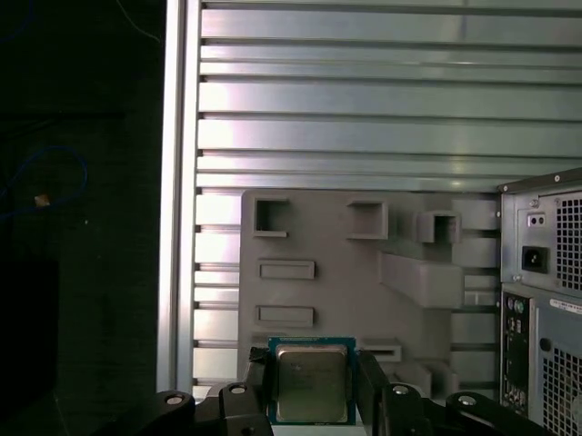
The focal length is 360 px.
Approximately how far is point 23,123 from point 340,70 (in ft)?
4.08

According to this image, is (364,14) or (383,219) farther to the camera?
(364,14)

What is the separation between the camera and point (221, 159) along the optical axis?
379 mm

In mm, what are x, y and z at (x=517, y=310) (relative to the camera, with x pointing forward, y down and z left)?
(337, 83, -215)

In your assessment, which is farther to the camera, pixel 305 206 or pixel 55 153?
pixel 55 153

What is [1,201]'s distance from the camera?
119.7 centimetres

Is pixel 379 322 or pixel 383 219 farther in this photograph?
pixel 379 322

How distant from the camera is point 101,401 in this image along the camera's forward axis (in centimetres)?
119.9

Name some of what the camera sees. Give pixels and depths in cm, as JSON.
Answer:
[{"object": "cpu", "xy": [311, 384], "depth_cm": 14.6}, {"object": "adjacent computer case", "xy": [546, 310], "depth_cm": 30.1}, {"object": "grey fixture plate", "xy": [327, 259], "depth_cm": 36.7}]

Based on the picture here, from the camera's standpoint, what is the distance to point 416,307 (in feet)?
1.21

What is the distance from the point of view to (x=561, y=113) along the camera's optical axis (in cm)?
38.1

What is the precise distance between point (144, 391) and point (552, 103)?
1.32 m

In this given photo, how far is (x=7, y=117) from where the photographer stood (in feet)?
3.64

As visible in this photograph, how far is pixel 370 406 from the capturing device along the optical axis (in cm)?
11.4

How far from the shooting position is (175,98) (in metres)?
0.38

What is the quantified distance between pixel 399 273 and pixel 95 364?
4.117ft

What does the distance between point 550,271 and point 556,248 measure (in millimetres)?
21

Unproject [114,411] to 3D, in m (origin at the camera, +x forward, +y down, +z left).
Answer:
(1.197, 0.639, 0.597)
